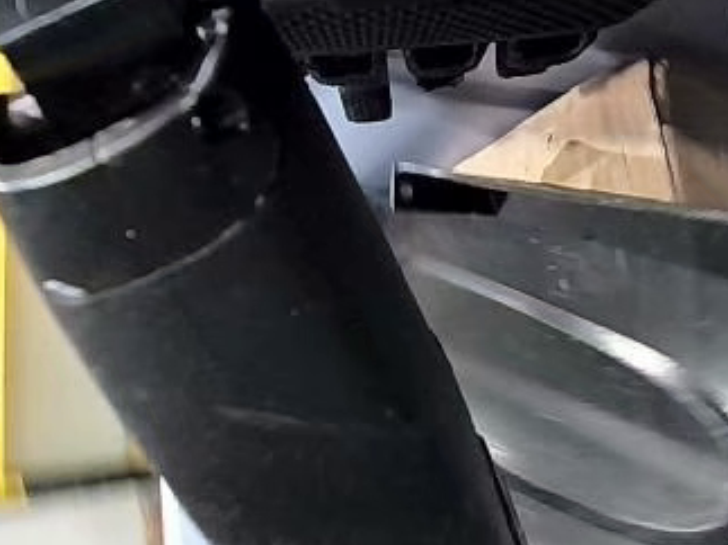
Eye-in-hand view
Prompt: At what distance from the camera does the point at column 305, row 435 appear (cm)?
Response: 7.1

Prompt: Depth reading at the point at column 276, row 525 (cm)?
Response: 7.7

Prompt: Find the depth of the point at column 413, row 411. [cm]
Response: 7.4

Prompt: is the point at column 436, row 363 closer than 5cm to the camera
Answer yes or no.
Response: No

